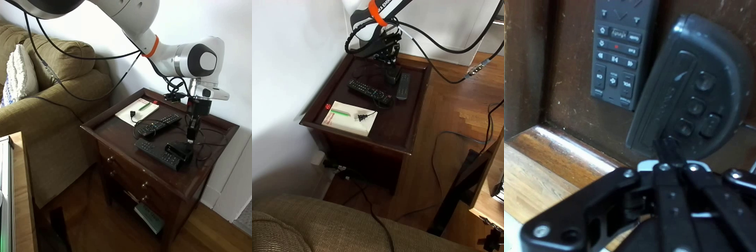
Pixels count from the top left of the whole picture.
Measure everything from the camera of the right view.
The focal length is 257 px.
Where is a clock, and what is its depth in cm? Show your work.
Position in the image: (692, 92)
Edge pixels: (649, 75), (745, 115)
Apparent size = sqrt((745 - 649)^2 + (115 - 75)^2) = 104 px
Actual size ≈ 6.3 cm
Depth = focal length * actual size / apparent size = 257 * 6.3 / 104 = 15.6 cm
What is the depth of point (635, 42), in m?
0.178
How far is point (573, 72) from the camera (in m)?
0.238
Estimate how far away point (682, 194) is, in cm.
9.7
